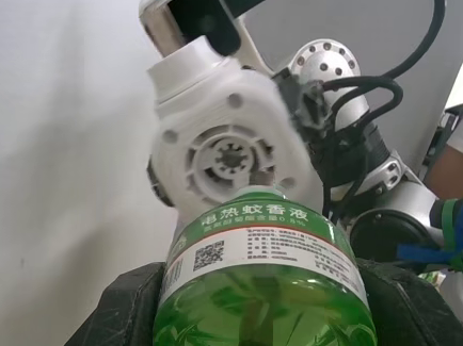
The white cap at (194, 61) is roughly 1.4 cm across.
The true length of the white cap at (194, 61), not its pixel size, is 2.7 cm.
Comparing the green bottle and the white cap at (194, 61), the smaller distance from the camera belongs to the green bottle.
